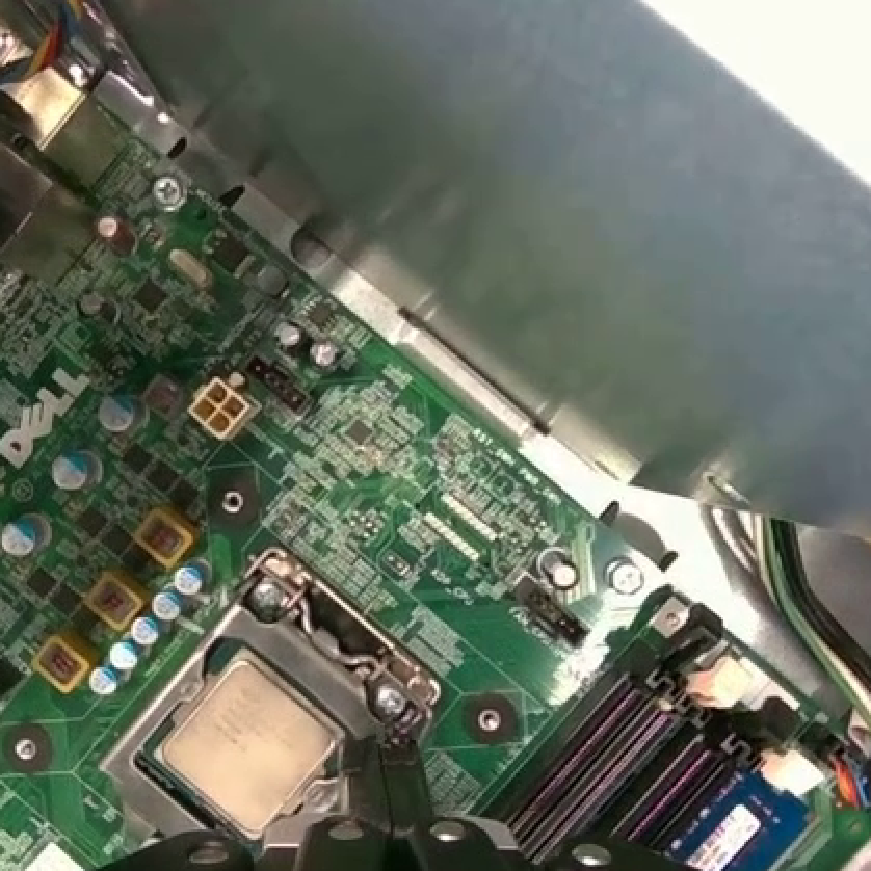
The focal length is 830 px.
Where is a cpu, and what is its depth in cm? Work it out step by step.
Location: (250, 743)
Edges: (202, 800), (296, 687)
Span in the image = sqrt((296 - 202)**2 + (800 - 687)**2) = 147 px
Real span ~ 3.4 cm
Depth = focal length * real span / span in the image = 830 * 3.4 / 147 = 19.2 cm
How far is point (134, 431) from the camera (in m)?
0.187
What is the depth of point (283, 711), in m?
0.180
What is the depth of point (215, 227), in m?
0.186
